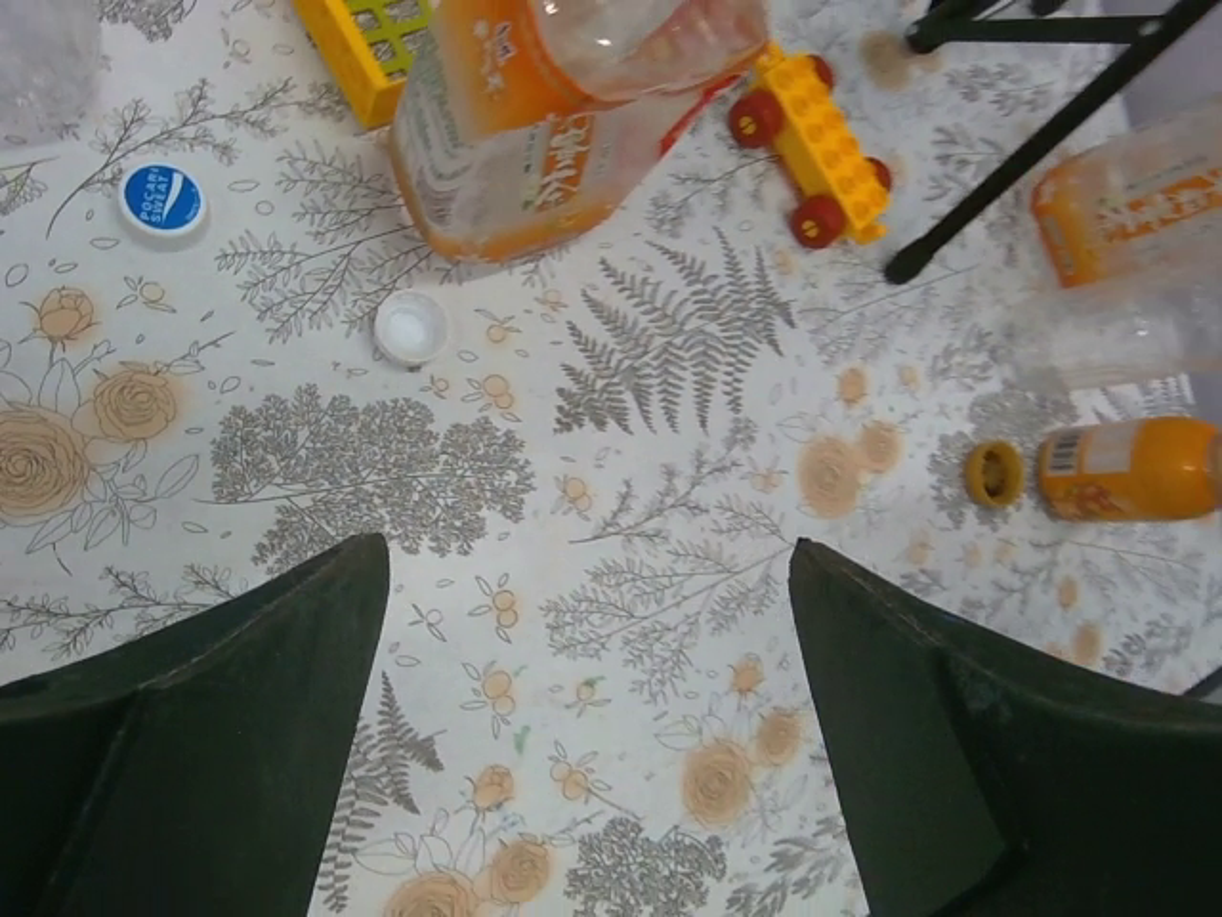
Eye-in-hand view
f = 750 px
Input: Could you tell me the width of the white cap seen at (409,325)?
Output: I'd put it at 3.1 cm.
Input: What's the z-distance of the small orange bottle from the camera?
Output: 42.7 cm or so.
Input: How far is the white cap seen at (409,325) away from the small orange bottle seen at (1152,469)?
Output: They're about 41.9 cm apart.
